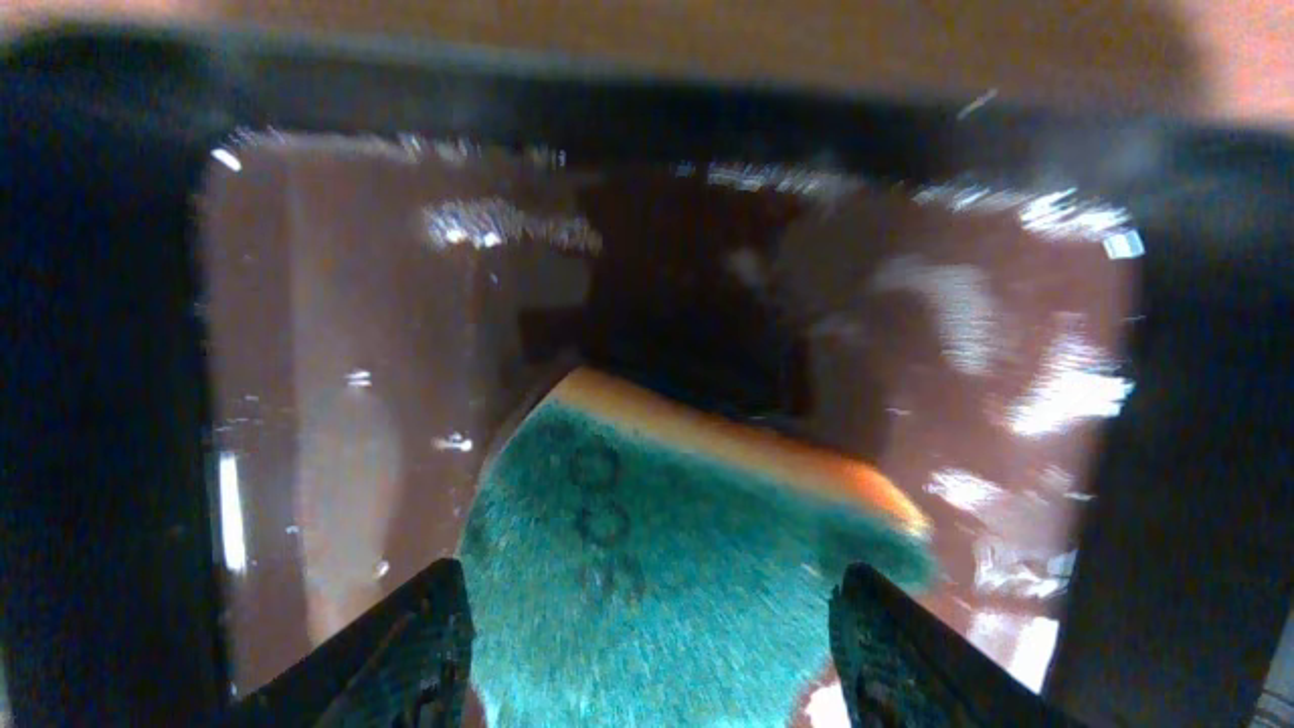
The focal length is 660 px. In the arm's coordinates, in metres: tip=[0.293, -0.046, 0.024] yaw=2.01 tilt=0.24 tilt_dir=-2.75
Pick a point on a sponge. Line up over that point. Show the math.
Sponge: pixel (668, 532)
Spot straight below the gripper: (644, 589)
Offset right in the picture: about 0.003 m
Offset up in the picture: about 0.009 m
Picture right, in the arm's axes = (cos(yaw), sin(yaw)) = (cos(2.01), sin(2.01)) = (-0.425, 0.905)
Picture up, in the arm's axes = (-sin(yaw), cos(yaw)) = (-0.905, -0.425)
Move = offset right * picture right + offset up * picture up = 0.003 * (-0.425, 0.905) + 0.009 * (-0.905, -0.425) = (-0.009, -0.001) m
Target = tip + move = (0.293, -0.046) + (-0.009, -0.001) = (0.284, -0.047) m
Length of the move = sqrt((-0.009)^2 + (-0.001)^2) = 0.009 m
Lined up before moving (within 0.02 m)? 0.009 < 0.02, so yes
